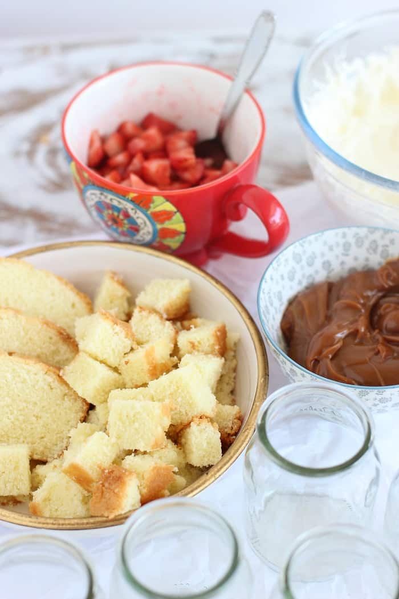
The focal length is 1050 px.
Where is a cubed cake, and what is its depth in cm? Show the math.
Location: (228, 372)
Edges: (224, 404), (233, 333)
Apparent size = √((233 - 224)² + (404 - 333)²) = 72 px
Physical size ≈ 4.2 cm
Depth = focal length × physical size / apparent size = 1050 × 4.2 / 72 = 61.2 cm
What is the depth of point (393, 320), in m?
0.60
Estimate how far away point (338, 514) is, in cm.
53.2
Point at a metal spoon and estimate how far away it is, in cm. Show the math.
Location: (239, 84)
Edges: (209, 156), (270, 12)
Apparent size = √((270 - 209)² + (156 - 12)²) = 156 px
Physical size ≈ 10.5 cm
Depth = focal length × physical size / apparent size = 1050 × 10.5 / 156 = 70.7 cm
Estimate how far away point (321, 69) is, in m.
0.77
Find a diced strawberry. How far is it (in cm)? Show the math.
Location: (95, 149)
Edges: (94, 166), (96, 129)
Apparent size = √((96 - 94)² + (166 - 129)²) = 37 px
Physical size ≈ 2.5 cm
Depth = focal length × physical size / apparent size = 1050 × 2.5 / 37 = 70.9 cm
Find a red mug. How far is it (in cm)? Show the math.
Location: (184, 207)
Edges: (91, 81), (268, 252)
Apparent size = √((268 - 91)² + (252 - 81)²) = 246 px
Physical size ≈ 16.1 cm
Depth = focal length × physical size / apparent size = 1050 × 16.1 / 246 = 68.7 cm
